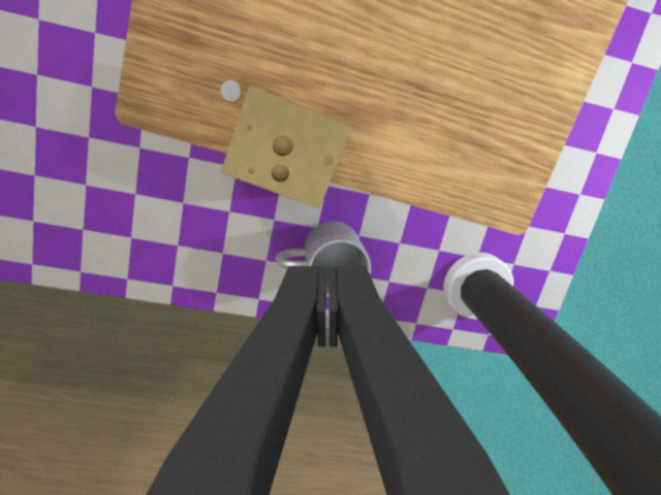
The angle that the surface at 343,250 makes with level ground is 0 degrees.
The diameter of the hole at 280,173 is 18 millimetres.
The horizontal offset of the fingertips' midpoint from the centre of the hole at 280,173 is 27 millimetres.
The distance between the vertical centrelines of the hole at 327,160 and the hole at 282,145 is 48 millimetres.
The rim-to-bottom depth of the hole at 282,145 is 19 millimetres.
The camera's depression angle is 70 degrees.
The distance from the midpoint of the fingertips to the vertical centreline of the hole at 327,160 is 35 millimetres.
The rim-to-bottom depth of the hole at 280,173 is 17 millimetres.
